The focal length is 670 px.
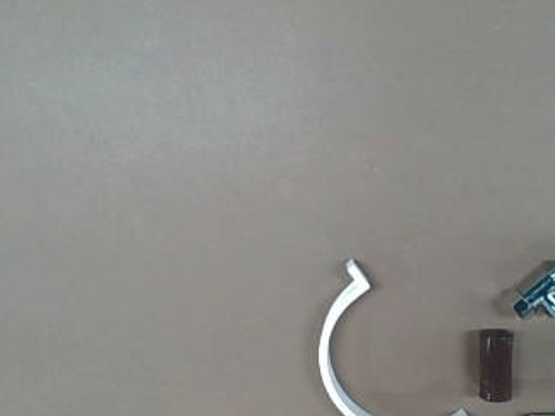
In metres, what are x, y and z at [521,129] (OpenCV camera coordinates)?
(0.210, -0.067, 0.570)

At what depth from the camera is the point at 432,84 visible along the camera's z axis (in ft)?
1.90

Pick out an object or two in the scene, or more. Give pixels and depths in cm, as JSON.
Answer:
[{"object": "metal fitting", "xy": [545, 288], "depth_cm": 55.9}, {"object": "brown block", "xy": [495, 365], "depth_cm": 56.4}]

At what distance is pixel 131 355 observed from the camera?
64.0 cm

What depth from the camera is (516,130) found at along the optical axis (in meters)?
0.57

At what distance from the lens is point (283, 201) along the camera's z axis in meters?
0.61

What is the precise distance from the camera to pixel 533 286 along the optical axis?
562 millimetres

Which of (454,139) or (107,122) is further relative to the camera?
(107,122)

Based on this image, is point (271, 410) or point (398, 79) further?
point (271, 410)

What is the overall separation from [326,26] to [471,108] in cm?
14.3

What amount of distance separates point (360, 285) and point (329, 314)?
39 mm

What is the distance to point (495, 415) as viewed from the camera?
59.0 cm

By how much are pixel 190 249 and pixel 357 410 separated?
215 millimetres

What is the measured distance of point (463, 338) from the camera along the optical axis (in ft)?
1.94

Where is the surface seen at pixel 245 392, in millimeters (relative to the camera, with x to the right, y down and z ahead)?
(-30, 178, 626)

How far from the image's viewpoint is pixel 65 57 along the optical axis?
0.63m

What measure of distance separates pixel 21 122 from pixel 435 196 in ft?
1.26
